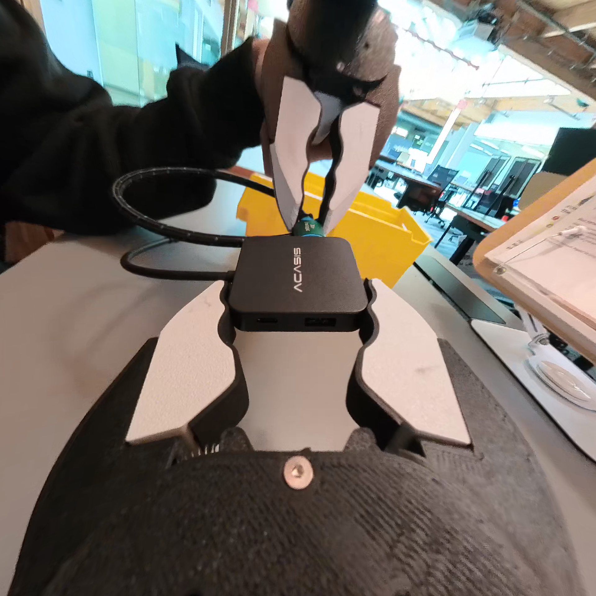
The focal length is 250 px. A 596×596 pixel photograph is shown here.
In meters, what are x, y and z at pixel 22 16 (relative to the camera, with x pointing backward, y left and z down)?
(-0.222, 0.244, -0.249)

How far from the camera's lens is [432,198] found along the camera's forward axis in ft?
11.157

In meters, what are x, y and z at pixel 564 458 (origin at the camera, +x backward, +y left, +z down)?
(-0.247, -0.263, 0.159)

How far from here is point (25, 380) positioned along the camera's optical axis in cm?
15.9

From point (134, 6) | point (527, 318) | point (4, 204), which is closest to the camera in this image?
point (4, 204)

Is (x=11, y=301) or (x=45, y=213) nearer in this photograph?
(x=11, y=301)

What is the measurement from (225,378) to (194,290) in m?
0.223

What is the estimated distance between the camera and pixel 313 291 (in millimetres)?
111

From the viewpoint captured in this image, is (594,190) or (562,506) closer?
(562,506)

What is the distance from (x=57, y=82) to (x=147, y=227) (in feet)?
0.807

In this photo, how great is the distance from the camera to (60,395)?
0.158m

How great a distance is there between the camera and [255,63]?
0.687 feet

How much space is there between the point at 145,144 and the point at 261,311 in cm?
25.4

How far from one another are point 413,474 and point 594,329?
33.8 centimetres

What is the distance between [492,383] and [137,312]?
40.5cm

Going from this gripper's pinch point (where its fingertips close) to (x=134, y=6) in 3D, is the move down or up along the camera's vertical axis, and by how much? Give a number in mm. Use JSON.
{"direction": "up", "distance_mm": 4313}

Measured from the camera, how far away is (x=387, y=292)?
0.114 meters

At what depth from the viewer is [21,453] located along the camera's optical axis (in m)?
0.132

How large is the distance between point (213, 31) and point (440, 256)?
20.782 feet

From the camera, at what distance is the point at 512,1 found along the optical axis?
3664mm

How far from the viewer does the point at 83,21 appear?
131.78 inches

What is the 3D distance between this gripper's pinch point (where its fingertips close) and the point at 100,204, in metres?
0.263

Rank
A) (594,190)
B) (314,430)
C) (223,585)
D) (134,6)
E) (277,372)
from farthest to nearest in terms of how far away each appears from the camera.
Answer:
1. (134,6)
2. (594,190)
3. (277,372)
4. (314,430)
5. (223,585)

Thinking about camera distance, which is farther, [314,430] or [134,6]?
[134,6]

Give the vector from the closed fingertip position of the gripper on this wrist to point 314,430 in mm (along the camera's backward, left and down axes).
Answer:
(-47, -12, 110)

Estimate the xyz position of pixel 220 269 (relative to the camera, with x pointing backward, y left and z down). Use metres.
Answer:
(-0.321, 0.099, -0.036)

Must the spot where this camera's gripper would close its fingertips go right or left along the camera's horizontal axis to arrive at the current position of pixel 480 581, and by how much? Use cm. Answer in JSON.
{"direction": "right", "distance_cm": 2.7}
